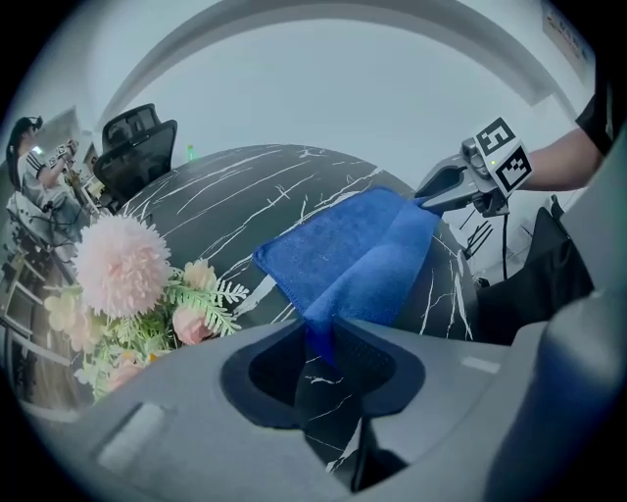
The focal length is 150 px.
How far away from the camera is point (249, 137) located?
0.749 m

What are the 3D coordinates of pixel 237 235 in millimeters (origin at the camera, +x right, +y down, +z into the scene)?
(-103, -16, 182)

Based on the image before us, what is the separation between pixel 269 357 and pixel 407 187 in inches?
16.46

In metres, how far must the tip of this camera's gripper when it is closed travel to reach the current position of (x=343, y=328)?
0.029

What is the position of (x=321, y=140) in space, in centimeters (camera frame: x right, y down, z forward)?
(3.4, -57.2, 68.9)

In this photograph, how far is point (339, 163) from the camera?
0.375 m

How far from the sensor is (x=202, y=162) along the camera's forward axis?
365 millimetres

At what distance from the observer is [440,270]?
0.169m

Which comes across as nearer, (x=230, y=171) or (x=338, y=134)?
(x=230, y=171)

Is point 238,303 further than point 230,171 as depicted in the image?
No

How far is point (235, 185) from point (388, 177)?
0.370 metres

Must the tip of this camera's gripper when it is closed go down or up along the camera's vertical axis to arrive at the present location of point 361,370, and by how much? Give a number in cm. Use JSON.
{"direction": "down", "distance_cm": 1.8}

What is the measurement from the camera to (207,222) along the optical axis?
0.641 feet

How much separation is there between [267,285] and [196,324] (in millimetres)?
73

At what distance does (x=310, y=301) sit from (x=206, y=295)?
0.300ft

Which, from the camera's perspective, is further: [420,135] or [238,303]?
[420,135]

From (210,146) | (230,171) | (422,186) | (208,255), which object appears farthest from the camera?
(210,146)

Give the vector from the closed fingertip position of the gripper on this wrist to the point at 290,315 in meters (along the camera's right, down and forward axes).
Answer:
(-0.031, 0.008, 0.017)

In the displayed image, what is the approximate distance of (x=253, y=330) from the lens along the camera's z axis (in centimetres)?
7.5

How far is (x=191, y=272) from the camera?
0.360ft

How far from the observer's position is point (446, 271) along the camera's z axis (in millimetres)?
169

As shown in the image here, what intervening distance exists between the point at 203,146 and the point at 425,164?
148.8cm

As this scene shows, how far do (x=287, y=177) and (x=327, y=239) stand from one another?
0.194 meters

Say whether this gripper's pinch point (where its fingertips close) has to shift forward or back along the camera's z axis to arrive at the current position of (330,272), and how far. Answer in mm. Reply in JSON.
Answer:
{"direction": "forward", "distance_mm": 46}

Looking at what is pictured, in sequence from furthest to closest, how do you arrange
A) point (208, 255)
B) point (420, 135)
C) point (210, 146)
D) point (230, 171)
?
point (210, 146) > point (420, 135) > point (230, 171) > point (208, 255)

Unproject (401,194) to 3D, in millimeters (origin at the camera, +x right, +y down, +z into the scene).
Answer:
(192, -119, 294)

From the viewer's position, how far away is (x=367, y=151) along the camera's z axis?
26.36 inches
